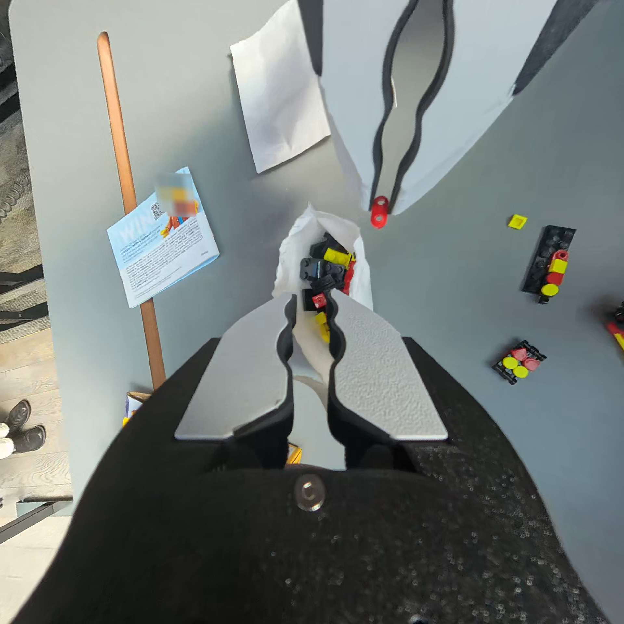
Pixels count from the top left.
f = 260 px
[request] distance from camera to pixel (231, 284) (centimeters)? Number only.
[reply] 26.1
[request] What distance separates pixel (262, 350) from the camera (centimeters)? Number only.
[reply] 8.9
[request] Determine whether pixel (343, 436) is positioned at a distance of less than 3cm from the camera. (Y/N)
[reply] N
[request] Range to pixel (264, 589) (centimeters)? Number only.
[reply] 3.9
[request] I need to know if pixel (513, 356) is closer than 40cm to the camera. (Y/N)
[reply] Y
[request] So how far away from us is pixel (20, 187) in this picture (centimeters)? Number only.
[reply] 153.8
